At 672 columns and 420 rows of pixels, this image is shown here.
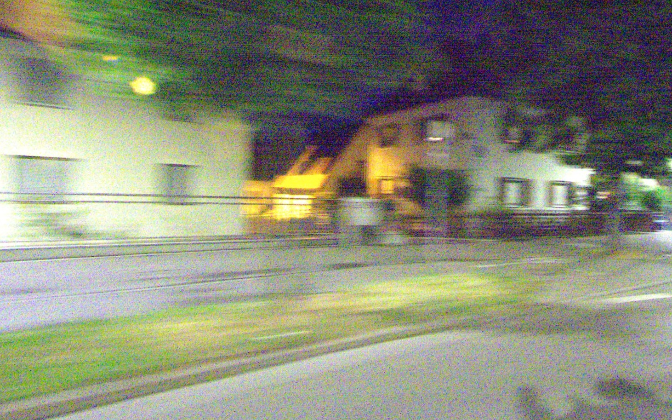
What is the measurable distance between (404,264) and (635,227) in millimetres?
16343

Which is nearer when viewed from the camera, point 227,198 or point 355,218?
point 355,218

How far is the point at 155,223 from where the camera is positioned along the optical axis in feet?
52.3

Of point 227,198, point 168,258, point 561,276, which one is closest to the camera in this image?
point 561,276

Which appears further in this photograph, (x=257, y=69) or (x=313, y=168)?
(x=313, y=168)

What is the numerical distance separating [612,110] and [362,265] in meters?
8.28

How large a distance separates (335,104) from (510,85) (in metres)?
7.78

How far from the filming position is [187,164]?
54.3 ft

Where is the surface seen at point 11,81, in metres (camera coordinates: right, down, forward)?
(-9.51, -3.63, 13.56)

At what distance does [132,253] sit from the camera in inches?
370

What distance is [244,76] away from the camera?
5.61 meters

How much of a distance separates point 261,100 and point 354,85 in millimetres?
1037

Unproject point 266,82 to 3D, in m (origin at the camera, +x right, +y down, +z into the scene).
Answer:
(-0.72, -1.28, 4.70)

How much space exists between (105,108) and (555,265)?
14.0 m

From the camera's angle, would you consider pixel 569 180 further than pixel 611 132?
Yes

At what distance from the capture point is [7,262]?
8172 millimetres

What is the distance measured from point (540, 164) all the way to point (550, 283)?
57.0ft

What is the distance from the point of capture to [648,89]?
11076mm

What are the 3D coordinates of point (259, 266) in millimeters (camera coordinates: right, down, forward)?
(-1381, 984, 8408)

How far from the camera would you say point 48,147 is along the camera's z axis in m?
14.1

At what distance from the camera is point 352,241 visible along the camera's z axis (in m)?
11.9

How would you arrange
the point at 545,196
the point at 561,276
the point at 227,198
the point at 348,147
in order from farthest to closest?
the point at 348,147
the point at 545,196
the point at 227,198
the point at 561,276

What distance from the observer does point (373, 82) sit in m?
5.44
